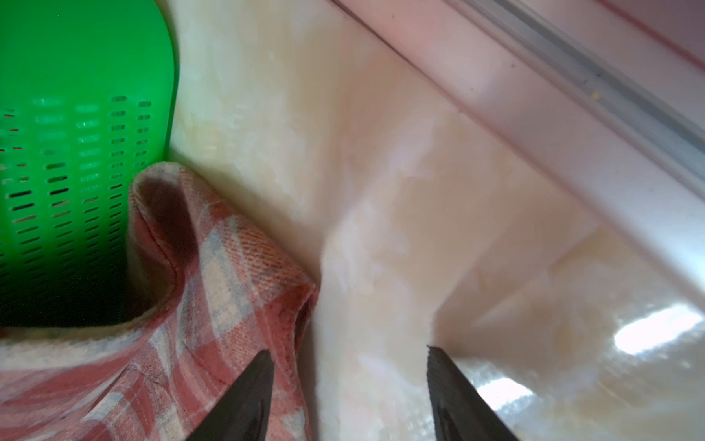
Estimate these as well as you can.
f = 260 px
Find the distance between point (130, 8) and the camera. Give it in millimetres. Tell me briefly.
It's about 109 millimeters away.

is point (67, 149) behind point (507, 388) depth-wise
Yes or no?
yes

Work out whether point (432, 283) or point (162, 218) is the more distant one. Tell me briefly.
It would be point (162, 218).

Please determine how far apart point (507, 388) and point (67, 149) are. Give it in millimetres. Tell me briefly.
Roughly 200 millimeters in a straight line.

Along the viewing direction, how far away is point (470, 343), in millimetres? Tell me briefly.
94 millimeters, roughly.

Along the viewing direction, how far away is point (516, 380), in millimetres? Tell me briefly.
Point (516, 380) sits about 89 millimeters away.

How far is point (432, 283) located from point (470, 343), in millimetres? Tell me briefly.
About 23 millimeters apart.

